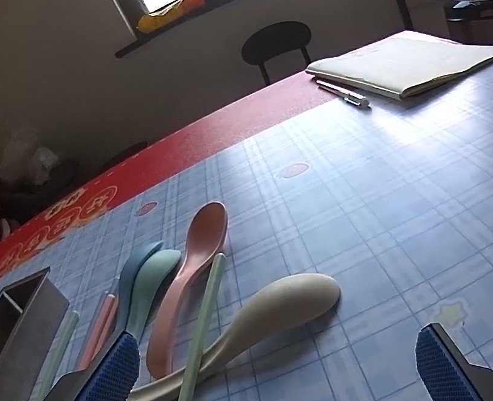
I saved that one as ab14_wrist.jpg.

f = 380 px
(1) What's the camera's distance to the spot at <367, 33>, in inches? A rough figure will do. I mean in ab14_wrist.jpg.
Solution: 50
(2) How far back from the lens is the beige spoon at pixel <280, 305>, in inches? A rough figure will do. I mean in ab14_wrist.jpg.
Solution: 7
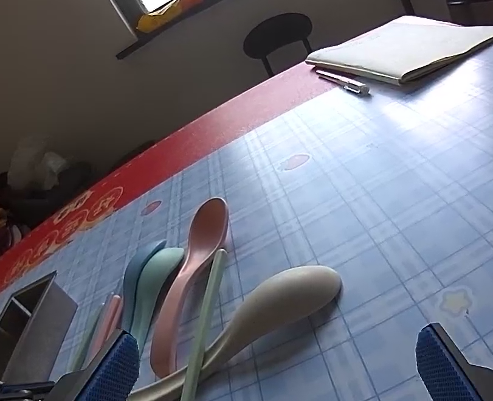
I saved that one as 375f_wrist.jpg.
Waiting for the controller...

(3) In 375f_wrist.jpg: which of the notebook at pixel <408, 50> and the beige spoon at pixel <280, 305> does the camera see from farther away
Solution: notebook
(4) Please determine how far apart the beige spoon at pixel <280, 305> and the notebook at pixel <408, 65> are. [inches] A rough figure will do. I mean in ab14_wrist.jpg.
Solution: 15
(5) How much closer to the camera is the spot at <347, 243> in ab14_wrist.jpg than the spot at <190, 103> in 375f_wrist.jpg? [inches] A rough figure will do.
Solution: 43
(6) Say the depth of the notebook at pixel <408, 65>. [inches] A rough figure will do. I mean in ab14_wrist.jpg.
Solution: 17
